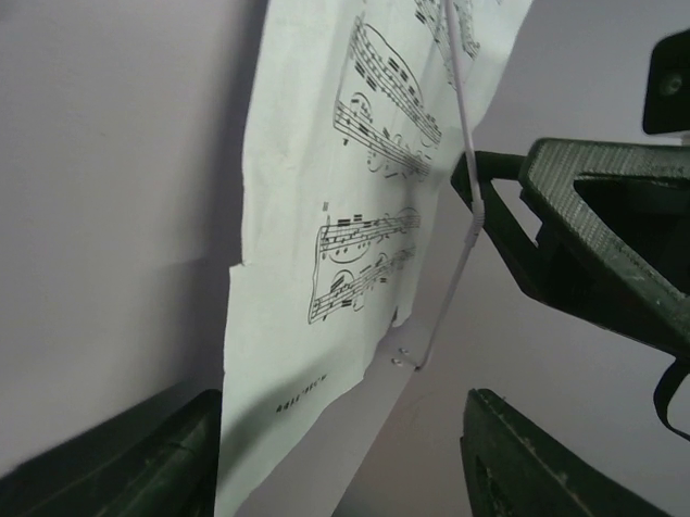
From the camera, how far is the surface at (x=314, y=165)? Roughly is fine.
Roughly 9 cm

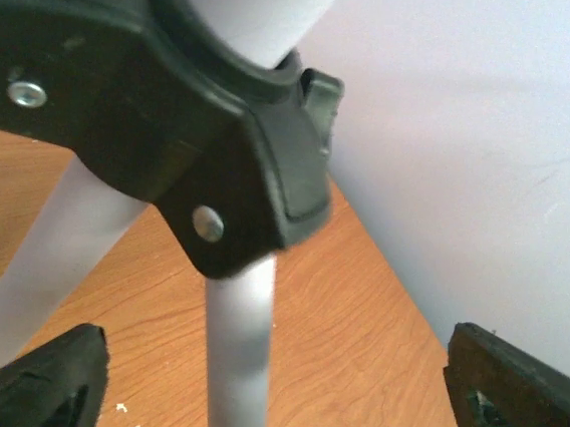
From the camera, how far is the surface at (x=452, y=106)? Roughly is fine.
Roughly 54 cm

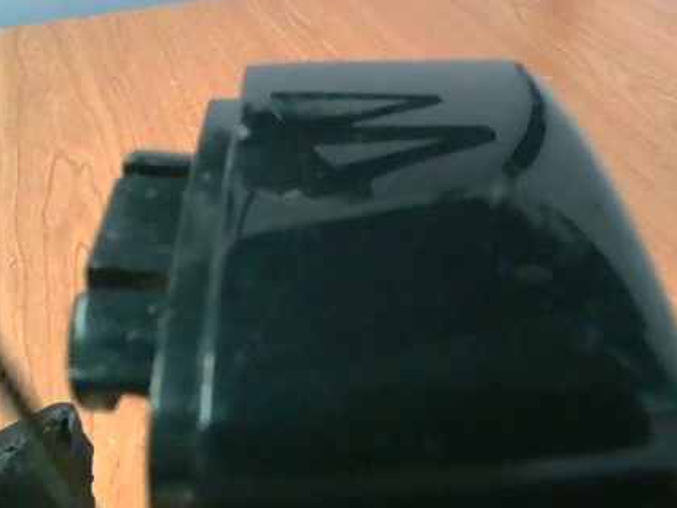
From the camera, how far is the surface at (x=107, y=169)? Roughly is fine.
Roughly 36 cm

